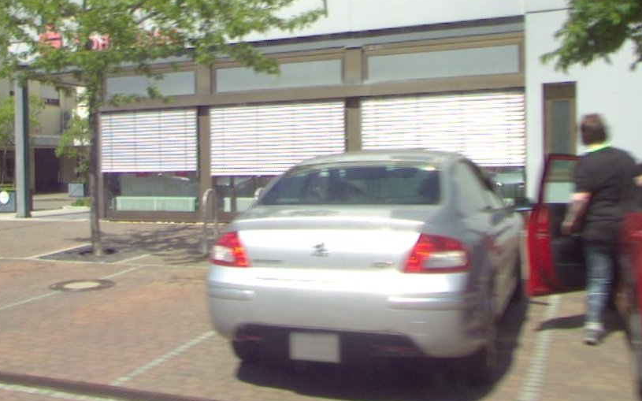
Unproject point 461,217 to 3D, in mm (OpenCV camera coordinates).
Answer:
(835, 92, 5006)

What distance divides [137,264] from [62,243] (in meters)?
2.95

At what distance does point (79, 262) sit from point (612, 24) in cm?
718

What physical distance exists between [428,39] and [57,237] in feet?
24.7

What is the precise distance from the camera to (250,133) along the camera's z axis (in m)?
15.4

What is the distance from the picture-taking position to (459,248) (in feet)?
15.3

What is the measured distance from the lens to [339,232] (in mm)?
4723

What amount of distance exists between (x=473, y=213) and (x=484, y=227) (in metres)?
0.11

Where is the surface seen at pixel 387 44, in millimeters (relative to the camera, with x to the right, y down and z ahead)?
(1162, -2764, 14601)

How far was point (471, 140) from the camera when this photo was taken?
14.1 metres

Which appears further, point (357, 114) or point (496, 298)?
point (357, 114)

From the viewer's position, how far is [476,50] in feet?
46.4

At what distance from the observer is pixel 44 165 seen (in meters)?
48.7

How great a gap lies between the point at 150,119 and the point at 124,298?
8.65 metres

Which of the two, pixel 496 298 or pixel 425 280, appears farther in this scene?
pixel 496 298

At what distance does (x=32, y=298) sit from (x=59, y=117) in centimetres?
4051

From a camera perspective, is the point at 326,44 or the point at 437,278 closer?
the point at 437,278

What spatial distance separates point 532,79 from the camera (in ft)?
44.7

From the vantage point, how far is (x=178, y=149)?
52.2ft

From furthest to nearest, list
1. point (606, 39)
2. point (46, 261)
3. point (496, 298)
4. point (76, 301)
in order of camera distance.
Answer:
1. point (46, 261)
2. point (606, 39)
3. point (76, 301)
4. point (496, 298)

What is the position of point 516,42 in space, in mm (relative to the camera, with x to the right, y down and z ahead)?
(3242, -2600, 13952)

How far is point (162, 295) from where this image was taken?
8205mm

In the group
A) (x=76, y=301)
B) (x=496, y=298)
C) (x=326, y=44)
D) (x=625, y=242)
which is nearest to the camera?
(x=496, y=298)
